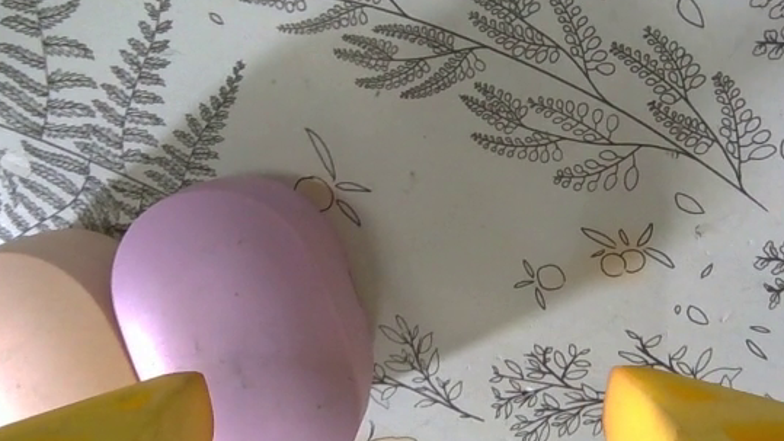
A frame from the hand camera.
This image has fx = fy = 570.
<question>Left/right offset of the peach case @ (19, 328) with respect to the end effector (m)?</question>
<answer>left: 0.072</answer>
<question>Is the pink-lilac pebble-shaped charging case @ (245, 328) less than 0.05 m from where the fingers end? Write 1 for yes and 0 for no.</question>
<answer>1</answer>
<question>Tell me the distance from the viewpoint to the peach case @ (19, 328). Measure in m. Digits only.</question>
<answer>0.105</answer>
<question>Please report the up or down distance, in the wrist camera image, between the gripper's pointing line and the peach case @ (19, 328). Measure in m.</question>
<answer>up: 0.003</answer>
